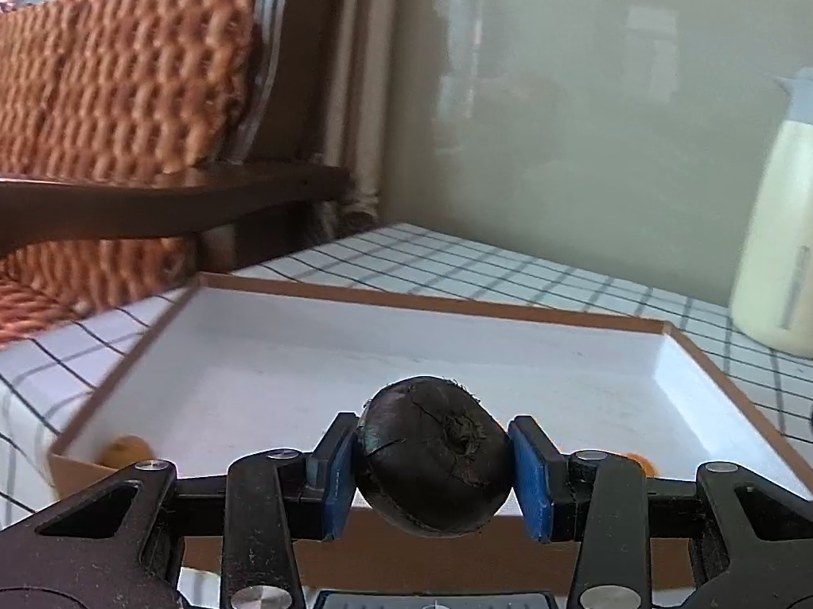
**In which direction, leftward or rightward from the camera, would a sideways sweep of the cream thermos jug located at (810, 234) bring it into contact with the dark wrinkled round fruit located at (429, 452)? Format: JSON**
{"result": "leftward"}

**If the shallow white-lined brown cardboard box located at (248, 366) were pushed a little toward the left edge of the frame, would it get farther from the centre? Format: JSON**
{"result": "yes"}

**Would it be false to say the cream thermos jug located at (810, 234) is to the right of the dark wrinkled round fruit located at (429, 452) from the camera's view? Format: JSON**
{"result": "no"}

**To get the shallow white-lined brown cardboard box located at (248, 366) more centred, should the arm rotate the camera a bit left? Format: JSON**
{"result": "yes"}

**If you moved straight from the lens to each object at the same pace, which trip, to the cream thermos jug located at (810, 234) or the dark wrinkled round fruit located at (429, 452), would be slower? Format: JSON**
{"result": "the cream thermos jug"}

